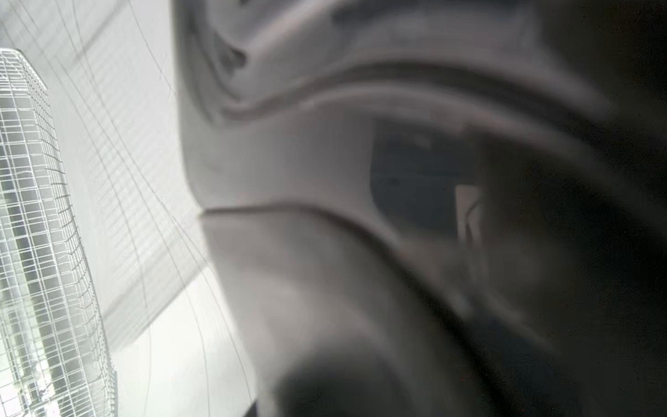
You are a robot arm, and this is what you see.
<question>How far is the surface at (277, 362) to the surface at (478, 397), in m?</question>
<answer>Around 0.28 metres.</answer>
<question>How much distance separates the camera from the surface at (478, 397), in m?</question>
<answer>Around 0.07 metres.</answer>
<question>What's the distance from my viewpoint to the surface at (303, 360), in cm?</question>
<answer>Around 9 centimetres.</answer>
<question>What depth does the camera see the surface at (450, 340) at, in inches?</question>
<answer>Around 7 inches.</answer>
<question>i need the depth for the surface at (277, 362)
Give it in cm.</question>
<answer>Around 31 centimetres.</answer>
